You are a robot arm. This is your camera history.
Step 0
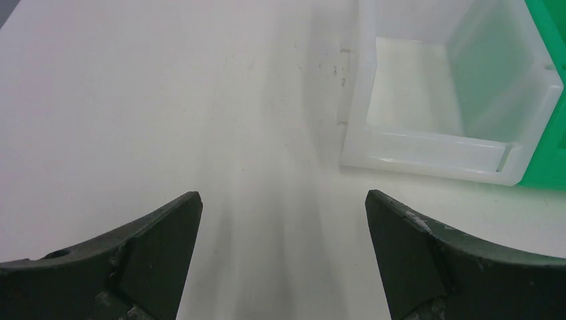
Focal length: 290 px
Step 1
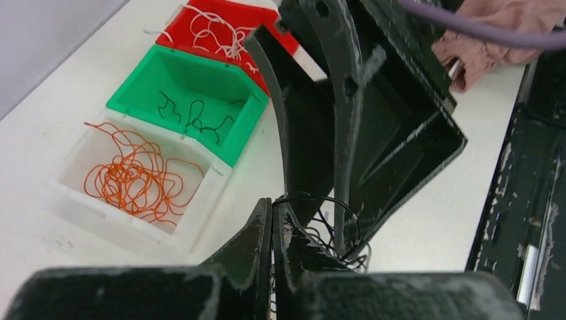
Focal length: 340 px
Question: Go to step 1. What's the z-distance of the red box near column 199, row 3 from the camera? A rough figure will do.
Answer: Somewhere near 21in.

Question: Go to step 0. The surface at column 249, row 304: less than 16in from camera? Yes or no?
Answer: Yes

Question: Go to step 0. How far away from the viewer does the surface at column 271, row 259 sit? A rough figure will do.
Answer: Estimated at 8in.

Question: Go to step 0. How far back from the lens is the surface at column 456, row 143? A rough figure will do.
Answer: About 7in.

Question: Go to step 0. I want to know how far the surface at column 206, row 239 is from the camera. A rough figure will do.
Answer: It's about 8in away.

